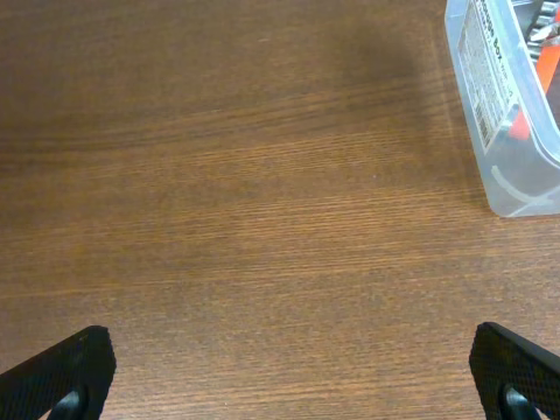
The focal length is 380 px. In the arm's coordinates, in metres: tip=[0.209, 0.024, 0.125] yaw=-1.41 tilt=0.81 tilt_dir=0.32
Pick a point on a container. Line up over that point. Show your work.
Container: at (544, 168)
Where the gripper would land: (329, 345)
Error right in the picture ~ 0.099 m
Error up in the picture ~ 0.071 m
Picture right, in the arm's axes = (cos(yaw), sin(yaw)) = (cos(-1.41), sin(-1.41)) = (0.160, -0.987)
Picture up, in the arm's axes = (-sin(yaw), cos(yaw)) = (0.987, 0.160)
Move = error right * picture right + error up * picture up = 0.099 * (0.160, -0.987) + 0.071 * (0.987, 0.160) = (0.086, -0.086) m
Target = tip + move = (0.209, 0.024) + (0.086, -0.086) = (0.295, -0.062) m
Distance to move = sqrt(0.086**2 + (-0.086)**2) = 0.122 m
Already lined up (within 0.02 m)? 0.122 >= 0.02, so no
